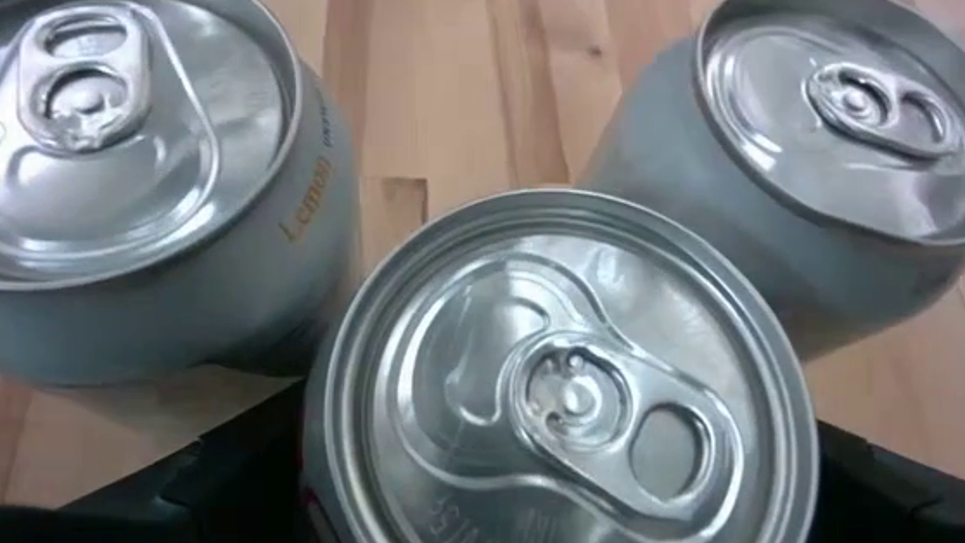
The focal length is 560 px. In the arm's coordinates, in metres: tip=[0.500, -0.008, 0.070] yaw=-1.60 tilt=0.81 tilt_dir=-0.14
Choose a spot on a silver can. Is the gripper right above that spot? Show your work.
Silver can: at (810, 128)
Spot straight below the gripper: (514, 395)
Offset right in the image ~ 0.038 m
Offset up in the image ~ 0.030 m
Image right, in the arm's axes = (cos(yaw), sin(yaw)) = (cos(-1.60), sin(-1.60)) = (-0.029, -1.000)
Image up, in the arm's axes = (-sin(yaw), cos(yaw)) = (1.000, -0.029)
Move = offset right * image right + offset up * image up = 0.038 * (-0.029, -1.000) + 0.030 * (1.000, -0.029) = (0.029, -0.039) m
Goal = tip + move = (0.500, -0.008) + (0.029, -0.039) = (0.529, -0.047) m
Length of the move = sqrt(0.029**2 + (-0.039)**2) = 0.049 m
Lined up (within 0.02 m)? 0.049 >= 0.02, so no
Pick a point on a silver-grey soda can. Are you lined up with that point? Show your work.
Silver-grey soda can: at (559, 450)
Spot straight below the gripper: (514, 395)
Offset right in the image ~ -0.003 m
Offset up in the image ~ -0.017 m
Image right, in the arm's axes = (cos(yaw), sin(yaw)) = (cos(-1.60), sin(-1.60)) = (-0.029, -1.000)
Image up, in the arm's axes = (-sin(yaw), cos(yaw)) = (1.000, -0.029)
Move = offset right * image right + offset up * image up = -0.003 * (-0.029, -1.000) + (-0.017) * (1.000, -0.029) = (-0.017, 0.003) m
Goal = tip + move = (0.500, -0.008) + (-0.017, 0.003) = (0.483, -0.005) m
Length of the move = sqrt((-0.017)**2 + 0.003**2) = 0.017 m
Lined up (within 0.02 m)? 0.017 < 0.02, so yes
